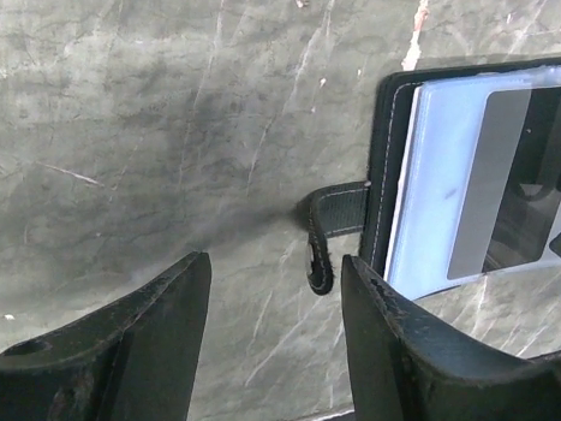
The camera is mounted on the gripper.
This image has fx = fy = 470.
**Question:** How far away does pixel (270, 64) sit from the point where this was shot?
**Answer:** Around 140 mm

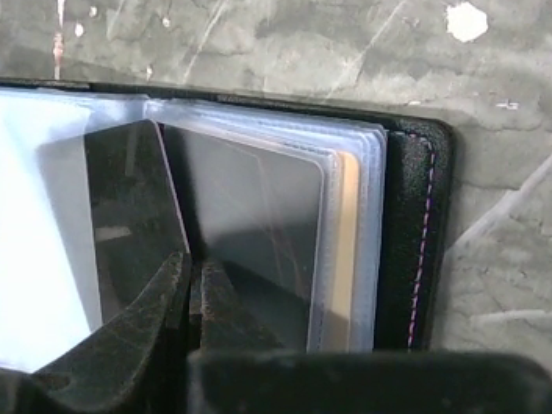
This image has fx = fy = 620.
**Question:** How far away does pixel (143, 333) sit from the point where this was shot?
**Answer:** Around 93 mm

